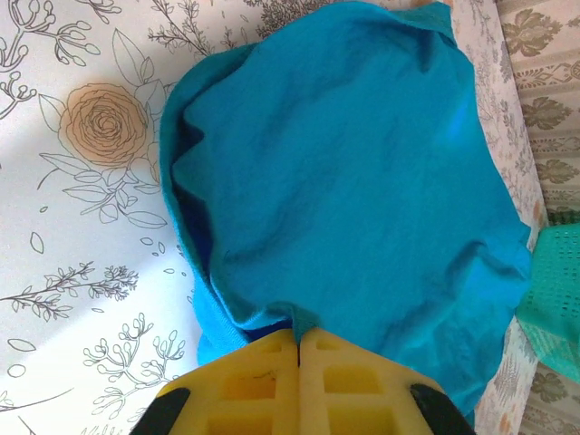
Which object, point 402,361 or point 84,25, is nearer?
point 84,25

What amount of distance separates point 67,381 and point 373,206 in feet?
0.78

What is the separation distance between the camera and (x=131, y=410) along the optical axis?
0.617ft

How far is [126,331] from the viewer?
0.18 metres

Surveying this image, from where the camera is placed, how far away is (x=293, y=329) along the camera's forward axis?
0.09 metres

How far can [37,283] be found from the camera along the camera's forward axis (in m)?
0.15

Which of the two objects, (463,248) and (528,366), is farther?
(528,366)

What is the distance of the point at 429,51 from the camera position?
11.58 inches

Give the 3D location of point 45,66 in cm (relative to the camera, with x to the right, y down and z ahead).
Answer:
(-10.4, -6.4, 14.7)

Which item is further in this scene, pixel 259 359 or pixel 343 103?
pixel 343 103

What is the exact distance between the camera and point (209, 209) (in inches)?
7.59

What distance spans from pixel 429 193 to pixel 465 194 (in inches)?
2.97

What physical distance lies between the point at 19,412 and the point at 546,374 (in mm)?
1020

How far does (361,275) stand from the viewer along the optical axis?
29.7 cm

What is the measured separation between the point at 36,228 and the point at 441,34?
32.4 centimetres

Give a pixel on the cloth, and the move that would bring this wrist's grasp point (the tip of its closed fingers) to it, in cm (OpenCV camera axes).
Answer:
(362, 181), offset (5.4, -6.4, 19.1)

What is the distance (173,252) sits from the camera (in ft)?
0.64

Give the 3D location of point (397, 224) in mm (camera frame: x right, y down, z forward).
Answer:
(95, 6, 323)
